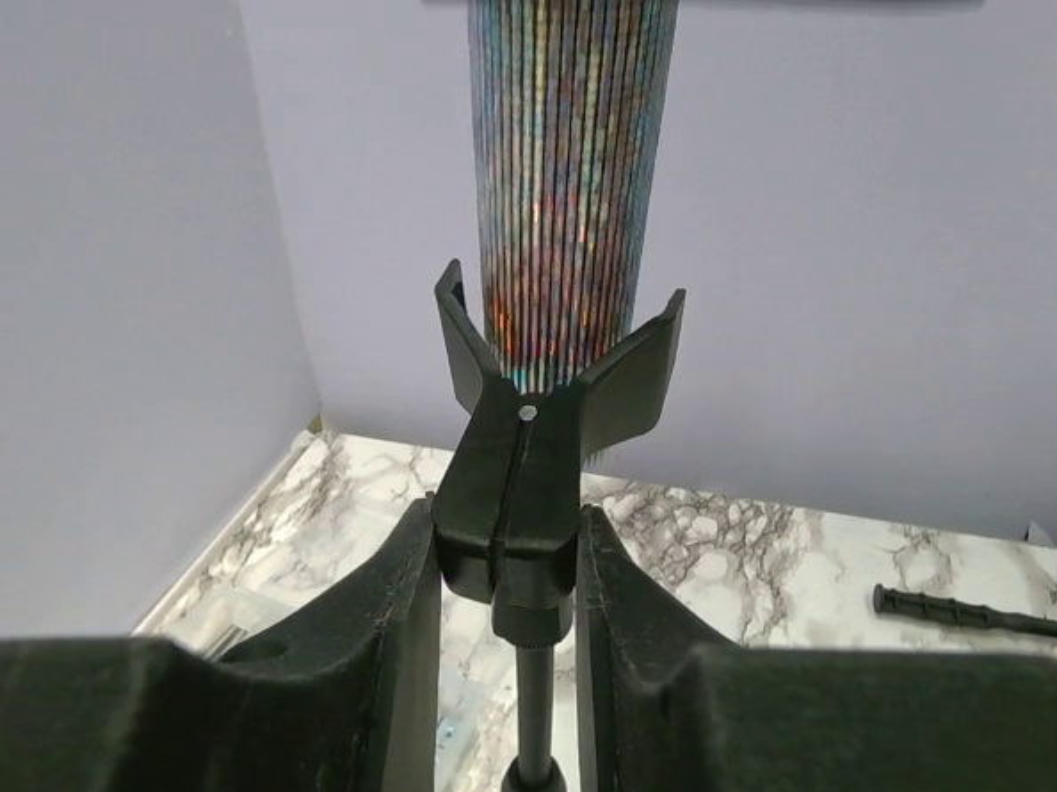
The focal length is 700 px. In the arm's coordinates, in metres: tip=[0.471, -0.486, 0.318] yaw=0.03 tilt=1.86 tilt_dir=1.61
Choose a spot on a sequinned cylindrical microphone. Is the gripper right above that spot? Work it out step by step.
Sequinned cylindrical microphone: at (566, 72)
Going straight down, the gripper lands at: (515, 523)
Error right in the image ~ 0.011 m
Error up in the image ~ 0.020 m
Image right, in the arm's axes = (cos(yaw), sin(yaw)) = (cos(0.03), sin(0.03)) = (1.000, 0.030)
Image up, in the arm's axes = (-sin(yaw), cos(yaw)) = (-0.030, 1.000)
Move = error right * image right + error up * image up = 0.011 * (1.000, 0.030) + 0.020 * (-0.030, 1.000) = (0.010, 0.020) m
New position = tip + move = (0.471, -0.486) + (0.010, 0.020) = (0.481, -0.466) m
Length of the move = sqrt(0.010**2 + 0.020**2) = 0.022 m
Lined up (within 0.02 m)? 0.022 >= 0.02, so no
